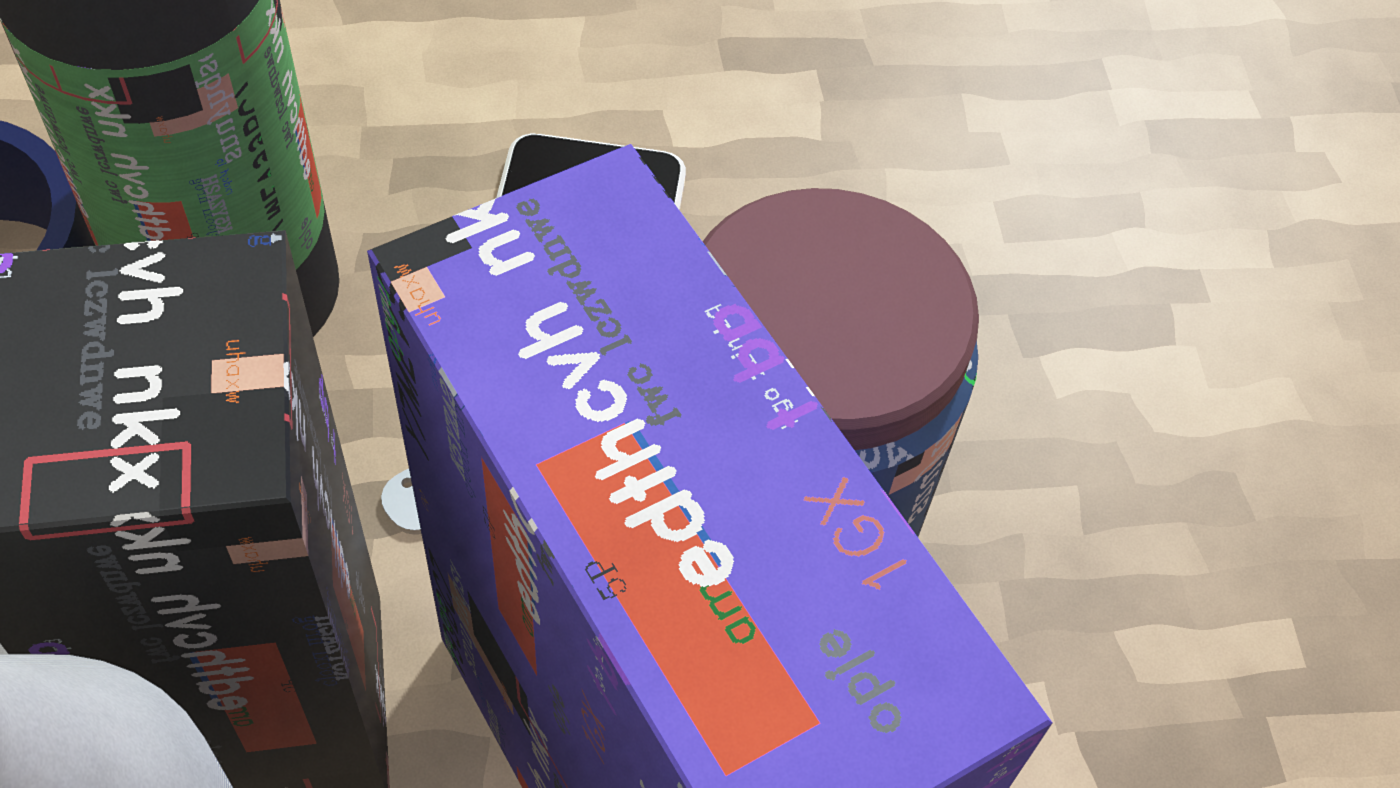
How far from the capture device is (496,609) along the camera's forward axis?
1.263 ft

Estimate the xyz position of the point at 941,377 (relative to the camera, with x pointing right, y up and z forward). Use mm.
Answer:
(63, 4, 420)

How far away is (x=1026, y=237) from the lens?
0.61 meters

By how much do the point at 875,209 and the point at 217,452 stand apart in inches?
8.04

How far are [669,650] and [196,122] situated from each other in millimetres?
247

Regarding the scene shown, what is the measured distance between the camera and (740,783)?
0.28 meters

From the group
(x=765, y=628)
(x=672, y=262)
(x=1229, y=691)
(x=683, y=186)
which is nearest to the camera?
(x=765, y=628)

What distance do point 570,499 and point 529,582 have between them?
3.1 centimetres

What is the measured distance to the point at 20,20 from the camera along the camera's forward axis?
424 mm

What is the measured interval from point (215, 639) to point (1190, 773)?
302mm

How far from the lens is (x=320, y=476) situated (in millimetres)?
377

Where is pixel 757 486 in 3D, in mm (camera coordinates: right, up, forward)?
(11, -18, 312)

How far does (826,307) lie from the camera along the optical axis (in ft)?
1.41

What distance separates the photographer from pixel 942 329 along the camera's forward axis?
0.43m

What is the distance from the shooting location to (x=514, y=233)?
34.2cm

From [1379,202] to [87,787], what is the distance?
21.36 inches

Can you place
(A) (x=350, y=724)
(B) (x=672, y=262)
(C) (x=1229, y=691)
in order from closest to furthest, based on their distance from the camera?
(B) (x=672, y=262)
(A) (x=350, y=724)
(C) (x=1229, y=691)

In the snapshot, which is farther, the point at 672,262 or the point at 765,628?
the point at 672,262

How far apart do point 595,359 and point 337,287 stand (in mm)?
276

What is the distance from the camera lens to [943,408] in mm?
430

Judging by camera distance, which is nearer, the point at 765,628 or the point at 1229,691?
the point at 765,628

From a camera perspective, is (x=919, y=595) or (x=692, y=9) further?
(x=692, y=9)

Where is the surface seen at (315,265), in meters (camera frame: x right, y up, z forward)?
(-0.131, 0.044, 0.547)
